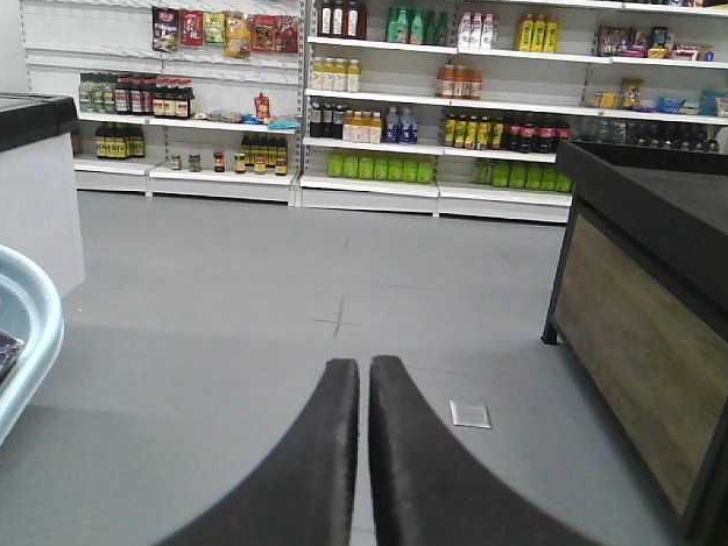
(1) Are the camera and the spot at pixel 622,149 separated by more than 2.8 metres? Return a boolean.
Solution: False
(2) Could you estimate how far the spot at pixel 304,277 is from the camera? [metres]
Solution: About 2.619 metres.
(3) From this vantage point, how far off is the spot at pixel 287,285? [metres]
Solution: About 2.524 metres.
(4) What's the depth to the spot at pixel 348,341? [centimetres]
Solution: About 210.8 centimetres.
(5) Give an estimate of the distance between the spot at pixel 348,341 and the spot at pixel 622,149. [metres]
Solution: About 1.131 metres.
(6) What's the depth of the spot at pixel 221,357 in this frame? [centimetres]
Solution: About 194.2 centimetres.
